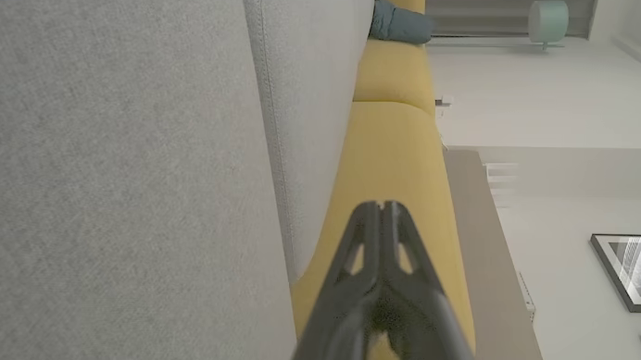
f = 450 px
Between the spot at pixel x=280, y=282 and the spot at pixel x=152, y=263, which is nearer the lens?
The spot at pixel x=152, y=263.
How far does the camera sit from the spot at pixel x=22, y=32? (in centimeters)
~16.2 cm.
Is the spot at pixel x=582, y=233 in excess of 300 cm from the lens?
Nope.
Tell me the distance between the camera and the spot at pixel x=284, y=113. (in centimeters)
~66.3 cm.
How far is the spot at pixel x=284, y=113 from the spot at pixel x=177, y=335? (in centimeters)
~43.9 cm.
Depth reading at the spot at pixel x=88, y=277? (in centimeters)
~19.6 cm.
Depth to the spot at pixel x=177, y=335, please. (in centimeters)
~26.5 cm.
